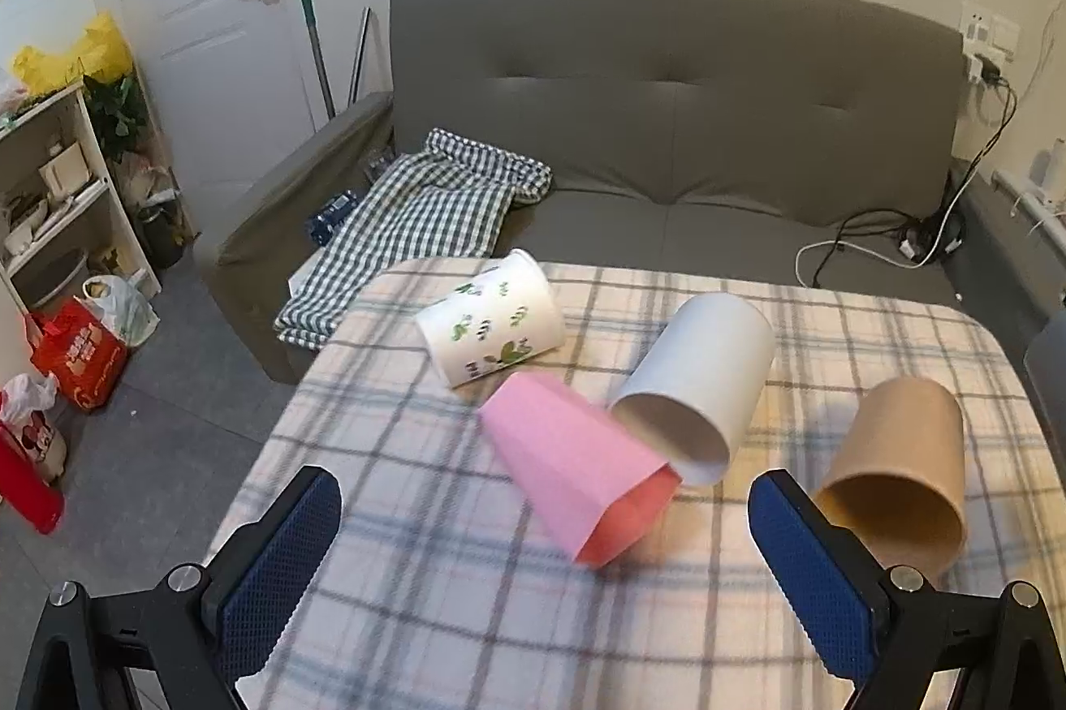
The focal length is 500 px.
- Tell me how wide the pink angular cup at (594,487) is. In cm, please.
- Width-wise, the pink angular cup at (594,487) comes in at 5.5 centimeters.
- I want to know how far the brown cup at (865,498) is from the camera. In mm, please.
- The estimated depth of the brown cup at (865,498) from the camera is 241 millimeters.
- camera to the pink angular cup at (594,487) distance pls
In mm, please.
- The pink angular cup at (594,487) has a depth from the camera of 203 millimeters.
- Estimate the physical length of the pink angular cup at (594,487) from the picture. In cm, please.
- The estimate for the length of the pink angular cup at (594,487) is 11.0 centimeters.
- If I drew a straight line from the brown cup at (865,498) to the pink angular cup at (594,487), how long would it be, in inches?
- The real-world distance between the brown cup at (865,498) and the pink angular cup at (594,487) is approximately 7.0 inches.
